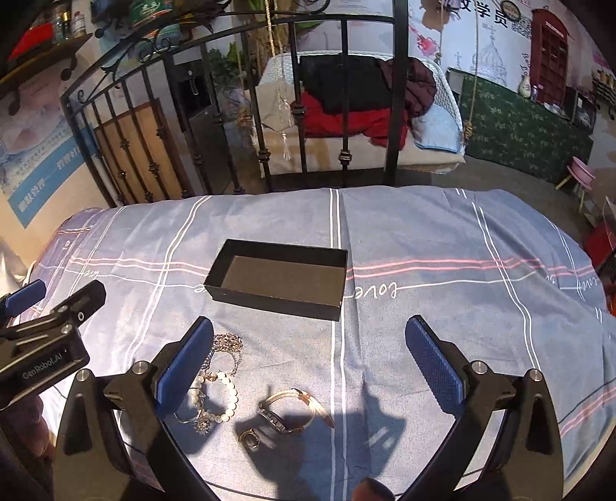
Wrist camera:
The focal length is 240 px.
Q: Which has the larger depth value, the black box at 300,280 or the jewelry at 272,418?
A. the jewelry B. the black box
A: B.
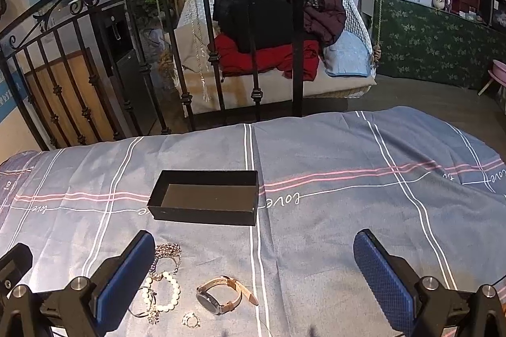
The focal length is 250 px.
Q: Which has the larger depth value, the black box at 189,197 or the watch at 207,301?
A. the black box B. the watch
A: A.
